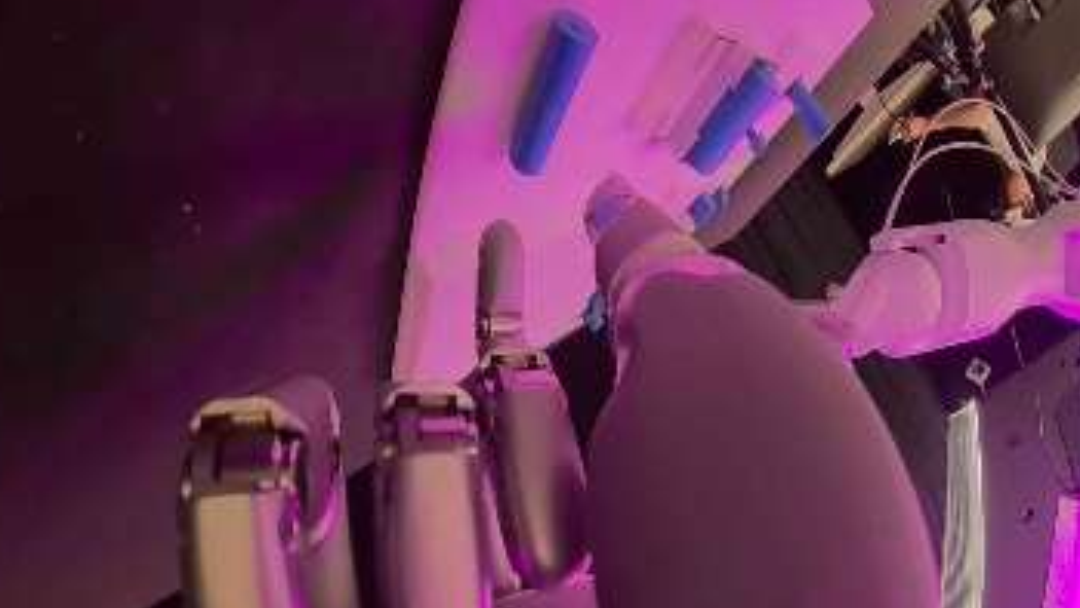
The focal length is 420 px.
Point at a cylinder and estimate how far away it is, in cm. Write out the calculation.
Position in the image: (553, 94)
Edge pixels: (517, 167), (580, 19)
Span in pixels = √((580 − 517)² + (167 − 19)²) = 161 px
Actual span ≈ 4.8 cm
Depth = focal length × actual span / span in pixels = 420 × 4.8 / 161 = 12.5 cm
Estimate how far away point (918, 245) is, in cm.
35.0
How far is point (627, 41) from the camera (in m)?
0.146
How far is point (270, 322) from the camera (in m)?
0.134
